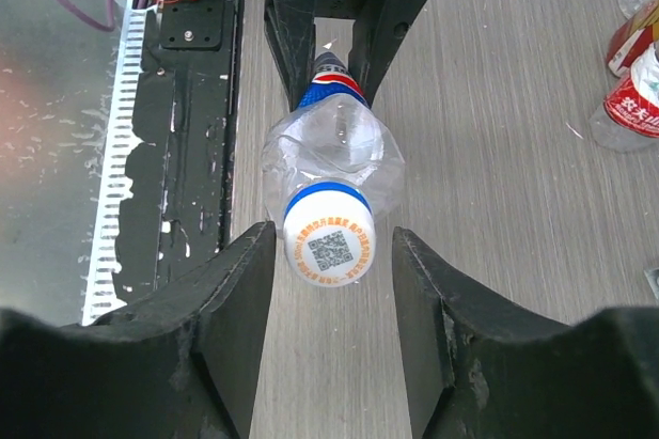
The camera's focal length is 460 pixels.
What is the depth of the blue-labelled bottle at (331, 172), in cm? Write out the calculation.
Physical size ≈ 6.2 cm
Opposite edges: (265, 143), (397, 201)
Size in the image = √((397 − 265)² + (201 − 143)²) = 144 px
Distance = focal length × physical size ÷ size in the image = 460 × 6.2 ÷ 144 = 19.8 cm
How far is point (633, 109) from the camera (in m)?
0.44
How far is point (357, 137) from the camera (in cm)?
20.6
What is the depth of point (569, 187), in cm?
49.1
